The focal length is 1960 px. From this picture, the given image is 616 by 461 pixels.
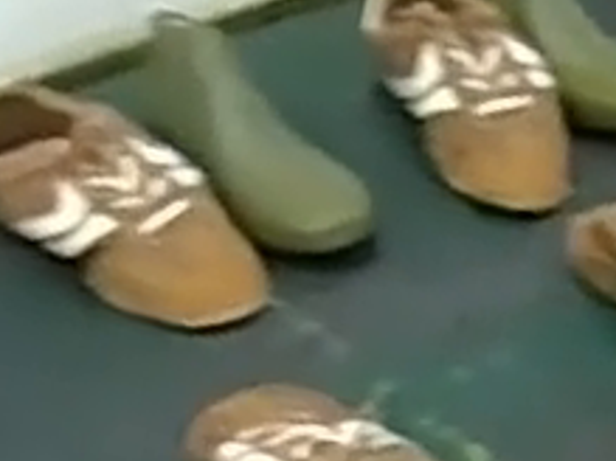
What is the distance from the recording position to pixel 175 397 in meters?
1.07

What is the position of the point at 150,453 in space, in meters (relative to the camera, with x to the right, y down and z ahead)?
(-0.081, 0.116, 1.035)

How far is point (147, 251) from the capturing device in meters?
1.14

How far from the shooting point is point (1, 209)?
3.881 ft

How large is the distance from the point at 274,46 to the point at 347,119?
135 millimetres

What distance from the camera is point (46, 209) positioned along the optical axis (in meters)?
1.17

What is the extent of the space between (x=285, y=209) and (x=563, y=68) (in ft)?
0.71

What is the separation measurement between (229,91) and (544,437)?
34.5 centimetres

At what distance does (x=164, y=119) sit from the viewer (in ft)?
4.10

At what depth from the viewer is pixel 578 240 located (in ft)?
3.71

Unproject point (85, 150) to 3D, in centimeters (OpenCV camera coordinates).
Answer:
(-12.8, -4.6, 118.2)

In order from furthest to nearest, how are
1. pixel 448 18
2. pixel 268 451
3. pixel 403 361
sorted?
pixel 448 18 → pixel 403 361 → pixel 268 451

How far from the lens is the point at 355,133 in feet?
4.32

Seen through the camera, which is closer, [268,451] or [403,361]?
[268,451]

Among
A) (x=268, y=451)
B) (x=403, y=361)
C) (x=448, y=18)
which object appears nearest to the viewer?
(x=268, y=451)

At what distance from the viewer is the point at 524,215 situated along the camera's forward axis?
3.962ft

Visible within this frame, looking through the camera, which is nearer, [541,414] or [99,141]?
[541,414]

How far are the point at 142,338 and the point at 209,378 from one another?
55mm

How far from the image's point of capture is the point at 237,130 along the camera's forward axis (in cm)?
121.3

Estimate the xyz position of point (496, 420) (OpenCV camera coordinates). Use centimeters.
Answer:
(9.8, 9.9, 102.5)

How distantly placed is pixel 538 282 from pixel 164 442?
0.25m

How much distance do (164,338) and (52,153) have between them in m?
0.14
